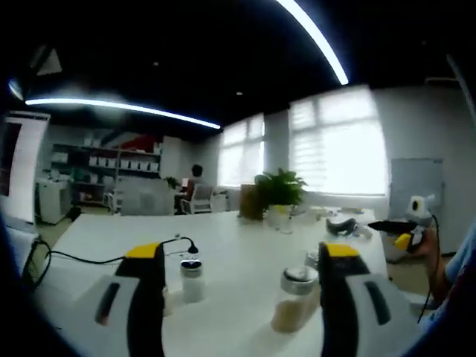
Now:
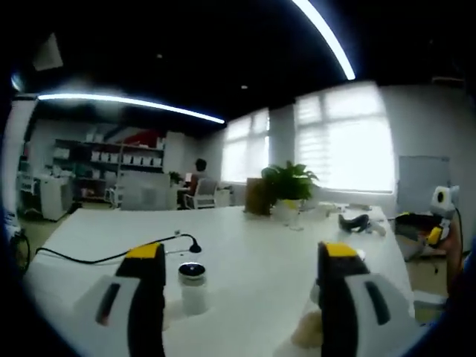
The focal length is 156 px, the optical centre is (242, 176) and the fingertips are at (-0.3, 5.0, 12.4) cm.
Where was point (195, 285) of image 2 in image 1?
[194, 277]
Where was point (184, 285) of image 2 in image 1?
[185, 278]
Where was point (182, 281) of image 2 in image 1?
[183, 273]
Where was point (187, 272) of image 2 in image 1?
[187, 265]
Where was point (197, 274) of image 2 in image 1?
[195, 267]
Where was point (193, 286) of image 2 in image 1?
[192, 278]
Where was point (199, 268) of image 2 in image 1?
[197, 263]
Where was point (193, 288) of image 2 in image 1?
[192, 280]
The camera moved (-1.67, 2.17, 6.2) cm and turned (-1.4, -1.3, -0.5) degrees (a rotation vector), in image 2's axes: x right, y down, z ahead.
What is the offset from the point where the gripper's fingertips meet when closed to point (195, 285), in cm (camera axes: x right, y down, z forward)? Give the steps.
Same point in image 1: (194, 277)
Lens distortion: too large to triangulate
Depth by eye ≈ 18.2 cm
Right of the camera ≈ -6.9 cm
Down from the camera ≈ 16.4 cm
Offset = (right, down, depth) - fingertips = (-6.9, 16.4, 18.2) - (-0.3, 5.0, 12.4) = (-6.6, 11.4, 5.8) cm
Is that point where the fingertips would close? no
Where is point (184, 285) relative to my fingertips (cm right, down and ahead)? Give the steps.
Same point in image 1: (185, 278)
Lens distortion: noticeable, but triangulation still works here
With the camera's turn undone = (185, 278) rotated by (1.4, 1.3, 0.5) degrees = (189, 271)
Disparity in y = 271 - 285 = -14 px
Pixels from centre = 271 - 176 = 95 px
Depth = (focal length · move down - pixels from centre · move ahead) / disparity = (156 · 2.17 - 95 · 6.2) / (-14) = (338.52 - 589) / (-14) = -250.48 / (-14) = 17.9 cm
Right of the camera ≈ -8.7 cm
Down from the camera ≈ 16.5 cm
Offset = (right, down, depth) - fingertips = (-8.7, 16.5, 17.9) - (-0.3, 5.0, 12.4) = (-8.4, 11.5, 5.5) cm
Is that point where the fingertips would close? no
